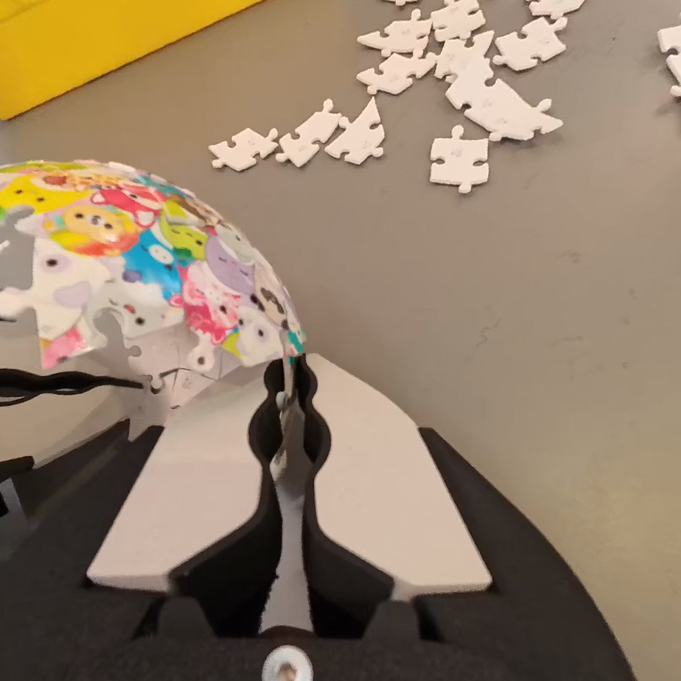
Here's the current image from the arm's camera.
Distance between the spot at pixel [273, 429] and the spot at pixel [379, 512] please
Answer in centimetres. Answer in a sentence.
Answer: In the real scene, the spot at pixel [273, 429] and the spot at pixel [379, 512] are separated by 3.9 cm, point to point.
Let me check the distance from the spot at pixel [314, 205] to the spot at pixel [290, 562]. Answer in centimetres. Answer in a sentence.
Answer: In the real scene, the spot at pixel [314, 205] and the spot at pixel [290, 562] are separated by 17.9 cm, point to point.
is the spot at pixel [290, 562] further away than 7.7 cm from cam
Answer: Yes.
Range to the spot at pixel [658, 677]? Answer in centimetres. Answer in a sentence.
Answer: Looking through the camera, the spot at pixel [658, 677] is about 13.2 cm away.
